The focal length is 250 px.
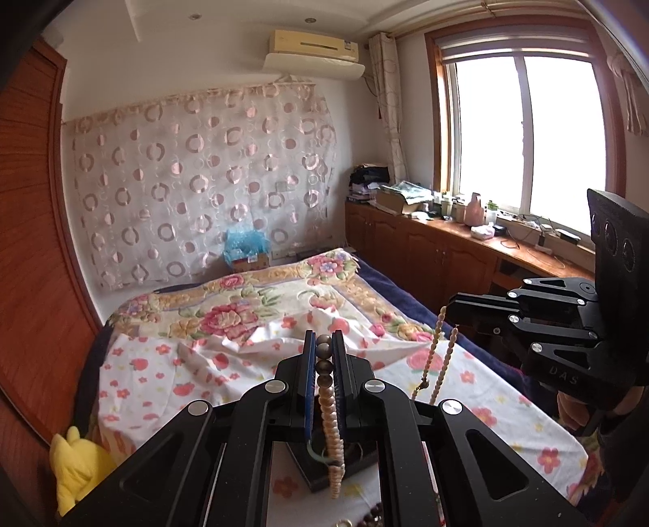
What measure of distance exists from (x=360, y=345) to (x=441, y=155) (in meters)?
1.65

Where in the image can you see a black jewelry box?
[325,470]

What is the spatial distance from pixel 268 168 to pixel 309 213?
20.88 inches

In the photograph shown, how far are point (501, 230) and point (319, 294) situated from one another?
1.23 m

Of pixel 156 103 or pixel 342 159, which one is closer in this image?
pixel 156 103

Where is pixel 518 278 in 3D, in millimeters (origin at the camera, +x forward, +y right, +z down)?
(1030, 1032, 13)

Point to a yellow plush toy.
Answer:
(77, 470)

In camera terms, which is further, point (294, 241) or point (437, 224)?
point (294, 241)

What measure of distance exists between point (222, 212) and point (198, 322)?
1102 mm

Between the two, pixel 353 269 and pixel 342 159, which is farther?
pixel 342 159

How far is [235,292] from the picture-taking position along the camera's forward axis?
1.24 meters

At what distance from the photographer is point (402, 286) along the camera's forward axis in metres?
1.86

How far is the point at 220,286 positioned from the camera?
4.157 ft

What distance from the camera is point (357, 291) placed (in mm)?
1239

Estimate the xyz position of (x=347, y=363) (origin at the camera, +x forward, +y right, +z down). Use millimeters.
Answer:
(92, 9, 34)

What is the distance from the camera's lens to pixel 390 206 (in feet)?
5.91

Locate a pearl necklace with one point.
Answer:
[331, 418]

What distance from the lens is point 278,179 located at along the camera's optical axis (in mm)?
1910

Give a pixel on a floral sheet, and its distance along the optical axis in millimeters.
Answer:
(243, 365), 792 millimeters

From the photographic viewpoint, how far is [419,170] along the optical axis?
6.178ft

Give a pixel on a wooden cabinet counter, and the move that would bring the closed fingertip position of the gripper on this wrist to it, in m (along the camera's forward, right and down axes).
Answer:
(467, 251), offset (1.148, 0.831, -0.174)

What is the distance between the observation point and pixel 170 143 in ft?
4.55
